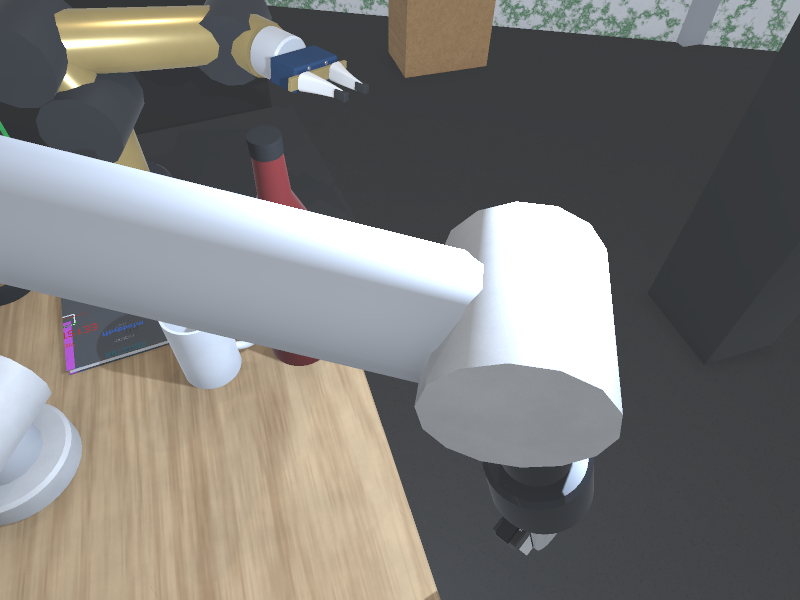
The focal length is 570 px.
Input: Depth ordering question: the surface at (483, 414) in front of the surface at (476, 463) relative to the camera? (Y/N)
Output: Y.
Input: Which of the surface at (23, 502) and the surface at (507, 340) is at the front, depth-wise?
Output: Should be the surface at (507, 340).
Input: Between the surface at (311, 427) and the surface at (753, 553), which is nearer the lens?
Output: The surface at (311, 427) is in front.
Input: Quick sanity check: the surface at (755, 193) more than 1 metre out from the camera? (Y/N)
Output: Y.
